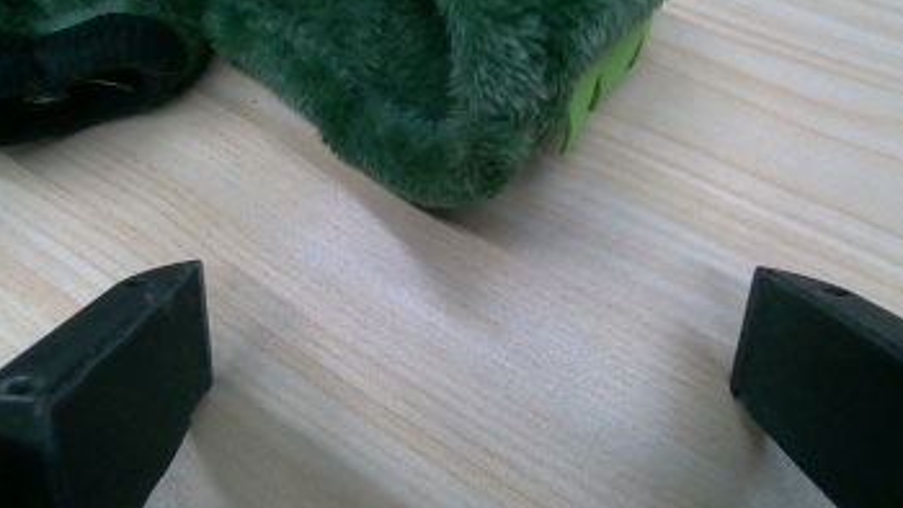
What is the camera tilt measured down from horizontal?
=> 63 degrees.
